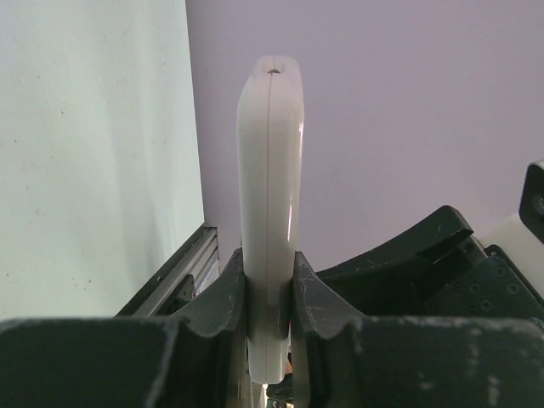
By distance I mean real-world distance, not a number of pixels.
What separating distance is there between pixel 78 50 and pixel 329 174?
0.505 m

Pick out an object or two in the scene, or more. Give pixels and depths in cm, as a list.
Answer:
- remote control (270,170): 9.2 cm

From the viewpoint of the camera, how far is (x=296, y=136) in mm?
89

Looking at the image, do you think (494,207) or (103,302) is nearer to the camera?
(103,302)

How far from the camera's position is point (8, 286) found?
0.225 metres

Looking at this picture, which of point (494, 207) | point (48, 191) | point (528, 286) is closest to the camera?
point (528, 286)

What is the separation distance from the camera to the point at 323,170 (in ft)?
2.307

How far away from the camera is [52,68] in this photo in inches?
10.56

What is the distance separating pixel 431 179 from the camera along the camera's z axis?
0.684 meters

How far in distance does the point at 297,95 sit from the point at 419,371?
0.238ft

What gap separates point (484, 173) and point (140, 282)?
67.0 cm

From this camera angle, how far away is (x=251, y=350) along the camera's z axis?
0.126 metres

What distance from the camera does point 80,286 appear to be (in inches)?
11.94

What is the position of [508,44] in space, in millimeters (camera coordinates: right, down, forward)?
(431, -299, 607)

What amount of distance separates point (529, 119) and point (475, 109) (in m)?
0.105

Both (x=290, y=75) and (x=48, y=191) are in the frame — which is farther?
(x=48, y=191)

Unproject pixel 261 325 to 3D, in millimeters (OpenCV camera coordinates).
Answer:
(-5, 44, 121)

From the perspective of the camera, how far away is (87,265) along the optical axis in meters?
0.315
